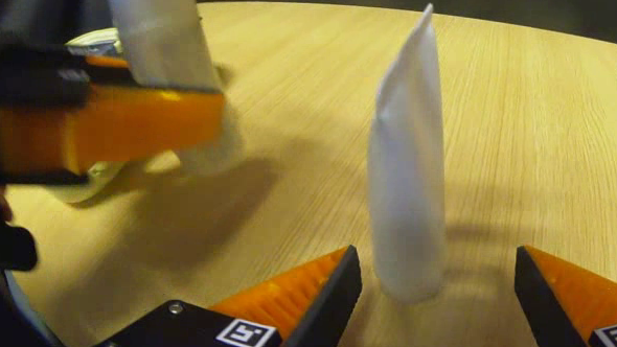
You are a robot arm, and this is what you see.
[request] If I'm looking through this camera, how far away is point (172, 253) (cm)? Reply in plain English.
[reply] The z-distance from the camera to point (172, 253) is 23.5 cm.
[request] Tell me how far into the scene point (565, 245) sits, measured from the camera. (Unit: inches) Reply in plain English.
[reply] Point (565, 245) is at a depth of 6.6 in.
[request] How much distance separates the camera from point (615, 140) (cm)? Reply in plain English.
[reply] From the viewpoint of this photo, point (615, 140) is 21.1 cm away.
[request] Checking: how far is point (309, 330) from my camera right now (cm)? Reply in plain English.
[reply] The depth of point (309, 330) is 10.1 cm.
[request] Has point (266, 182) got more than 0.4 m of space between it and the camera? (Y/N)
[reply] N
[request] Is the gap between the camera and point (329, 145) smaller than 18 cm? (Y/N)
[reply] N
